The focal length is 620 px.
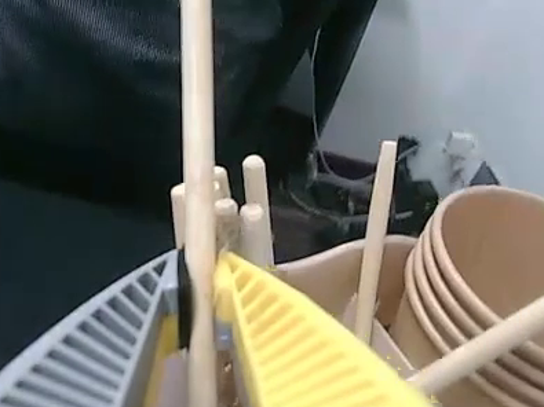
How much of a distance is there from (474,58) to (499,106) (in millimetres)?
168

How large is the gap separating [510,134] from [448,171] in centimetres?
26.0

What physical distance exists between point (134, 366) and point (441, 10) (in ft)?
5.65

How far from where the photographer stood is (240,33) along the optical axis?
0.63 m

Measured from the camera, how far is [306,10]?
62.9 cm

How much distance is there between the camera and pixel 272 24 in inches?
25.22

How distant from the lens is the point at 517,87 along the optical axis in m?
1.41

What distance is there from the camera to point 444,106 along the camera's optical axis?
68.66 inches

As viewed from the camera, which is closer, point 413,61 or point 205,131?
point 205,131

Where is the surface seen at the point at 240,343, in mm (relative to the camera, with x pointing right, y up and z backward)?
(-6, -25, -113)

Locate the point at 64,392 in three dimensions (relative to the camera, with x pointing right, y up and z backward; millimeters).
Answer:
(-29, -26, -88)

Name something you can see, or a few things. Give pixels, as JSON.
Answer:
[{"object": "thin round wooden chopstick", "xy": [194, 37]}]

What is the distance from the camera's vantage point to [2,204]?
0.36m

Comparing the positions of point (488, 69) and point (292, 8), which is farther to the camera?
point (488, 69)

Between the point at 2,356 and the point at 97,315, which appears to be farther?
the point at 2,356

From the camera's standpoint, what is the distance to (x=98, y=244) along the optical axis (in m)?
0.36

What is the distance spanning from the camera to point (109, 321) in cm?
10.4

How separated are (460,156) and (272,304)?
61.89 inches
